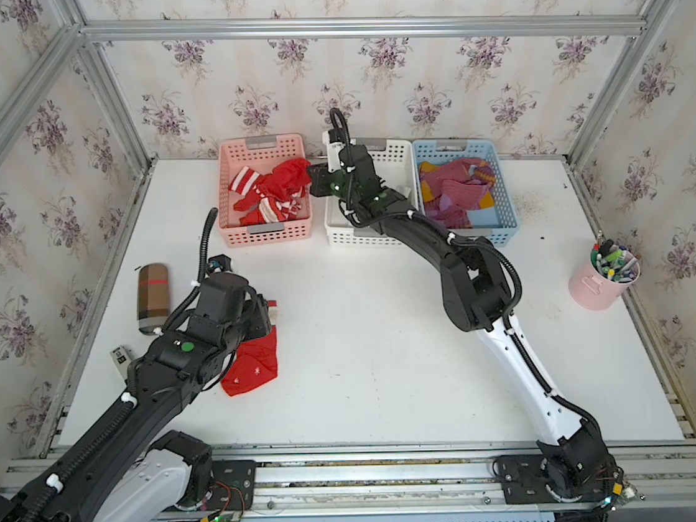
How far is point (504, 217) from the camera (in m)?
1.052
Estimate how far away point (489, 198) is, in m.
1.114
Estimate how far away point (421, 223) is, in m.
0.771
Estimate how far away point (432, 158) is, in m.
1.187
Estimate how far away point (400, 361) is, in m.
0.885
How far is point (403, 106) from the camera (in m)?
1.155
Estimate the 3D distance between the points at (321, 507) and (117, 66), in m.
0.986
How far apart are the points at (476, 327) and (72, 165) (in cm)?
86.7
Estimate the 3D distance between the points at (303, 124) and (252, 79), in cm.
17.0
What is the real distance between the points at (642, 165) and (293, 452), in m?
0.941
